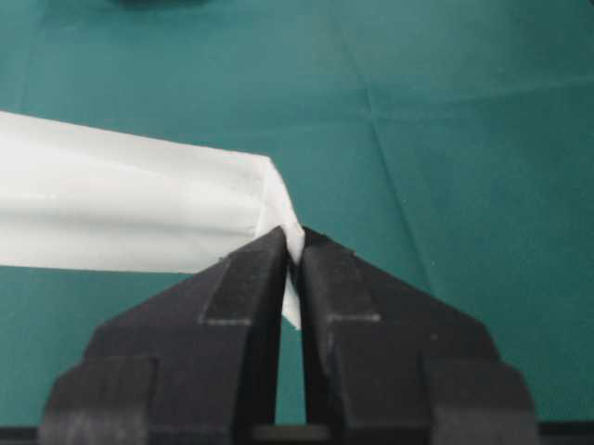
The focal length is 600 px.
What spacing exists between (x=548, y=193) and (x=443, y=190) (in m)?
0.062

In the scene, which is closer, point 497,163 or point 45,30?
point 497,163

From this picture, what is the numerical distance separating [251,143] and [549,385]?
314 millimetres

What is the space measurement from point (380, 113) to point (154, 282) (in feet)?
0.978

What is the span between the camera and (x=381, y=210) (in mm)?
344

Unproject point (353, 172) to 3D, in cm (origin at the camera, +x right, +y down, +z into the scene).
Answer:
(3.6, -3.5, 36.2)

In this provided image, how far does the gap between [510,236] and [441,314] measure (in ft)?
0.830

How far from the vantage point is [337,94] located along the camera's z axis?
40.6 centimetres

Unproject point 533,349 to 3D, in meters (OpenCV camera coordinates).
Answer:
(0.032, 0.016, 0.081)

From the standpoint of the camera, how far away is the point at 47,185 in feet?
0.586

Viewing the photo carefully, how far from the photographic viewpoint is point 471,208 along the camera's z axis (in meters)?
0.346

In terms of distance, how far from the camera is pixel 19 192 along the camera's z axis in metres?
0.179

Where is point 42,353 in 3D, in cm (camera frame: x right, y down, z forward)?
(-3.4, 1.7, 8.1)

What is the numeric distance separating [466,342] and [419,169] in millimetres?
280

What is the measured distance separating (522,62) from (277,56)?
0.570 ft

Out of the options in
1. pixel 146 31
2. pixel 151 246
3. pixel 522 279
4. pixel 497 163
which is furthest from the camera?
pixel 146 31

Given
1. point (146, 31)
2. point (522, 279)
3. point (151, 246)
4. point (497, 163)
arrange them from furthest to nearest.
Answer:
point (146, 31), point (497, 163), point (522, 279), point (151, 246)

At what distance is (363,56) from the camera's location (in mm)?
431

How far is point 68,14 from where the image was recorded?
18.17 inches

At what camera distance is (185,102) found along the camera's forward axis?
0.400m

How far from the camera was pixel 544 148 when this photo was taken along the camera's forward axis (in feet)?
1.230

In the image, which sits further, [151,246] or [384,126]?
[384,126]

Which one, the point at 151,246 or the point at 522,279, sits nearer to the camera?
the point at 151,246
